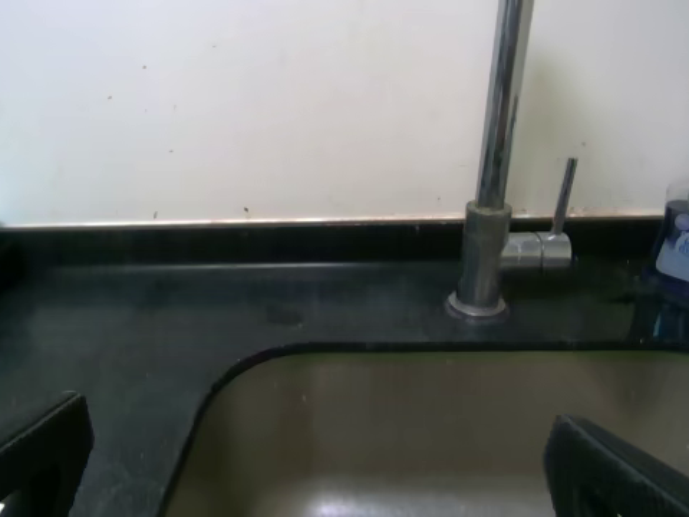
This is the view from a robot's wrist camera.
Q1. please estimate depth for point (516, 22)
Answer in meters.
A1. 0.329 m

Q2. Taking depth into account, what's the distance between point (223, 444) and point (263, 331)? Answer in meters.
A2. 0.099 m

Q3. Give me the range from the camera to point (315, 368). Answer in meters.
A3. 0.378 m

Q4. Point (7, 483) or point (204, 481): which one is nearer the camera?
A4. point (7, 483)

Q5. From the viewpoint of this shot, is point (223, 444) under 0.2 m away? Return a boolean.
A5. false

Q6. Give me the range from the camera to point (366, 310). Answer in meters.
A6. 0.418 m

Q7. What's the depth of point (263, 331) in this frame? Answer in meters.
A7. 0.395 m

